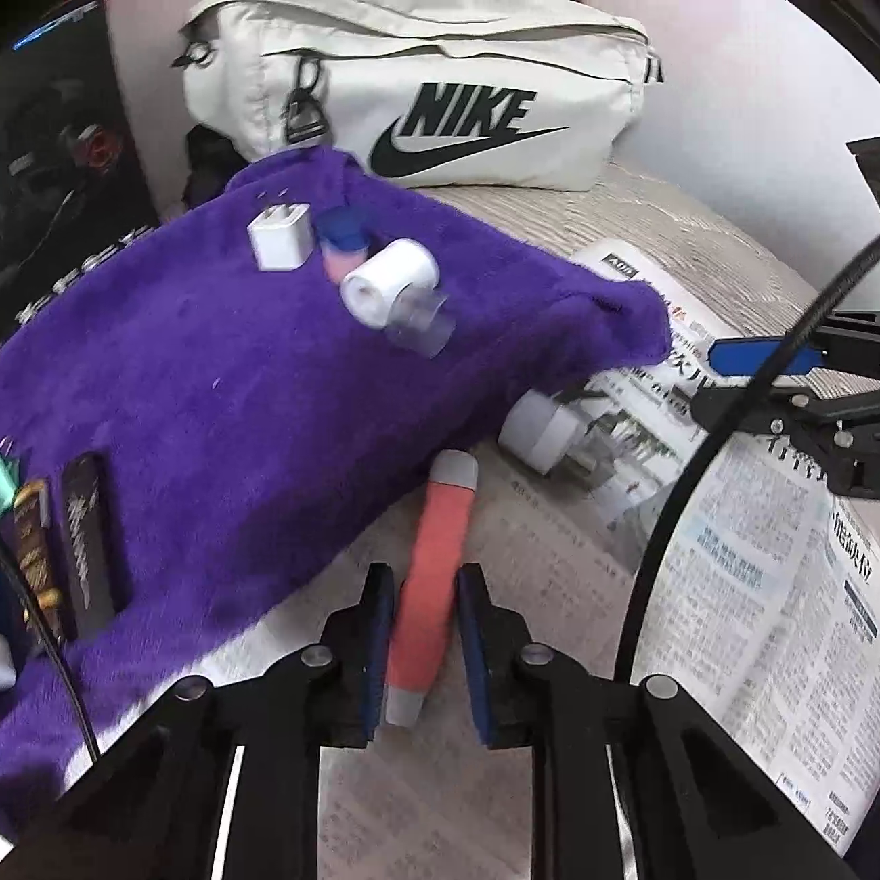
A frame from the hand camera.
Which way, left or right, should the grey USB plug-in light seen at (541, 430) be dragged across the image to reach the white cylinder seen at (387, 281)?
left
Toward which side of the frame must the newspaper seen at (767, 608) be moved to get to the pink tube seen at (433, 575)? Say left or right.
left
From the camera's view, to reach the pink tube seen at (433, 575), which way must the black stick seen at (84, 547) travel horizontally?
right
To end up at the small blue-lidded jar seen at (341, 237), should the black stick seen at (84, 547) be nudged left or right?
right
To bring the grey USB plug-in light seen at (541, 430) to the purple towel seen at (212, 419), should the robot move it toward the left or the right side of the image?
left
The grey USB plug-in light seen at (541, 430) wider than 1 centimeter? (Y/N)
Y
Assuming the black stick seen at (84, 547) stays put, should the small blue-lidded jar seen at (341, 237) be carried down or up in the picture to reach it?
down
The black stick seen at (84, 547) doesn't move, so does the white charger plug seen at (279, 237) have to travel farther from the camera or closer to the camera to get to it?
closer
